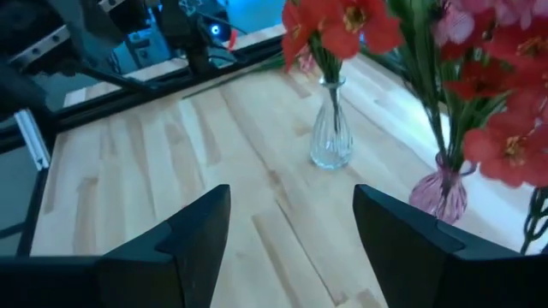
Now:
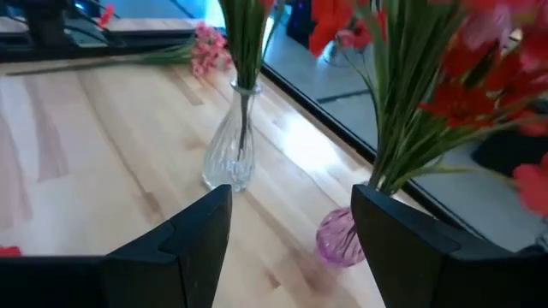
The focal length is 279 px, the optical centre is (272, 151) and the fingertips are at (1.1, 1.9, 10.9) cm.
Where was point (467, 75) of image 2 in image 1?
[476, 55]
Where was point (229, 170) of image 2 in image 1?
[329, 149]
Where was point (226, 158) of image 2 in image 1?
[325, 140]
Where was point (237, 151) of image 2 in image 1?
[334, 133]
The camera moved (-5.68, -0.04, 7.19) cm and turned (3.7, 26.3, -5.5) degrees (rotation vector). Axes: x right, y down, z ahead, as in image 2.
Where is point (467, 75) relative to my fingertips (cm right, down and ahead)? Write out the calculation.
Match in image 1: (476, 55)
Lens distortion: small
Without the rotation = (476, 55) rotated by (-3.7, -26.3, 5.5) degrees = (324, 101)
Shift in x = 324 - 467 = -143 px
Pixels from centre = 324 - 272 = 52 px
Depth = (focal length × move right - pixels from centre × move ahead) / shift = (279 × (-5.68) - 52 × 7.19) / (-143) = (-1584.72 - 373.88) / (-143) = -1958.6 / (-143) = 13.7 cm
Right of the camera = (x - centre x) × depth / focal length = (467 - 272) × 13.7 / 279 = 9.6 cm
Down from the camera = (y - centre y) × depth / focal length = (75 - 151) × 13.7 / 279 = -3.7 cm
From the fingertips = (right, down, depth) - fingertips = (9.6, -3.7, 13.7) - (1.1, 1.9, 10.9) = (8.5, -5.6, 2.8) cm
Between the fingers? no
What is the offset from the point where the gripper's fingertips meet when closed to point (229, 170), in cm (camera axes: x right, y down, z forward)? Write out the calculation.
Match in image 1: (329, 149)
Lens distortion: small
Without the rotation = (329, 149) rotated by (-3.7, -26.3, 5.5) degrees = (198, 167)
Shift in x = 198 - 229 = -31 px
Pixels from centre = 198 - 272 = -74 px
Depth = (focal length × move right - pixels from centre × move ahead) / shift = (279 × (-5.68) - (-74) × 7.19) / (-31) = (-1584.72 - (-532.06)) / (-31) = -1052.66 / (-31) = 34.0 cm
Right of the camera = (x - centre x) × depth / focal length = (229 - 272) × 34.0 / 279 = -5.2 cm
Down from the camera = (y - centre y) × depth / focal length = (170 - 151) × 34.0 / 279 = 2.3 cm
From the fingertips = (right, down, depth) - fingertips = (-5.2, 2.3, 34.0) - (1.1, 1.9, 10.9) = (-6.3, 0.4, 23.1) cm
Between the fingers? no
